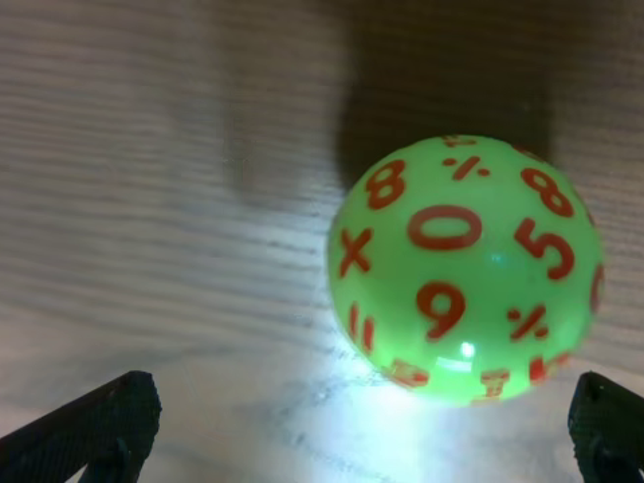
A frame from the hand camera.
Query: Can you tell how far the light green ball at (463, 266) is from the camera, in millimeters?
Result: roughly 80 mm
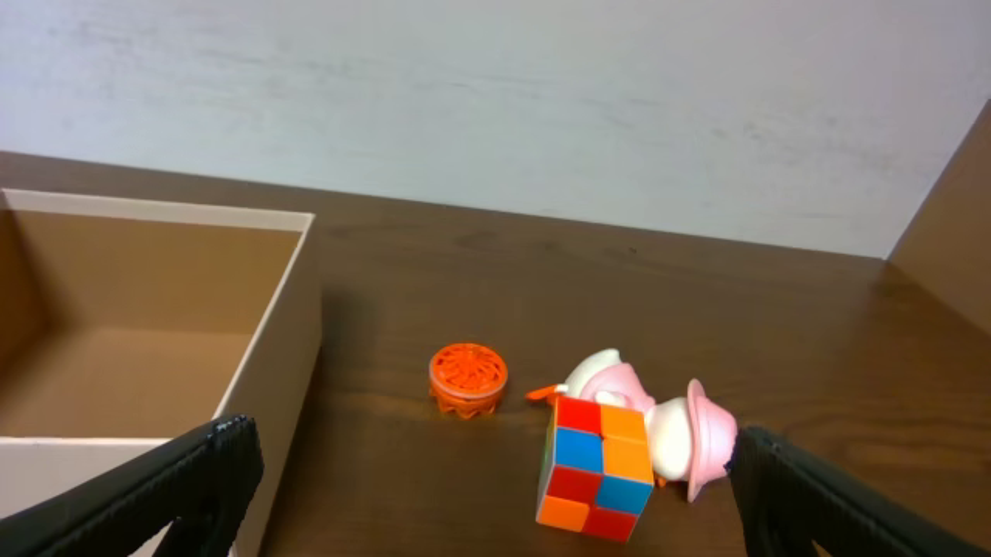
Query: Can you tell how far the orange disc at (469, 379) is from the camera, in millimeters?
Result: roughly 326 mm
